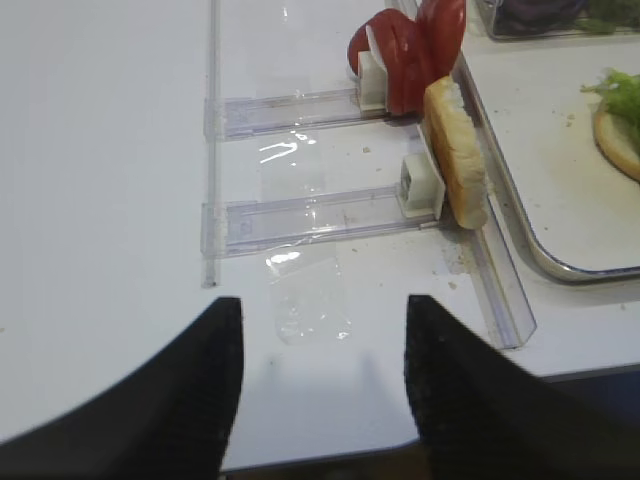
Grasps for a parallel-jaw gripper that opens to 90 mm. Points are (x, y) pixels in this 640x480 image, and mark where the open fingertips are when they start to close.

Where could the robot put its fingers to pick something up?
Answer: [[393, 163], [500, 142]]

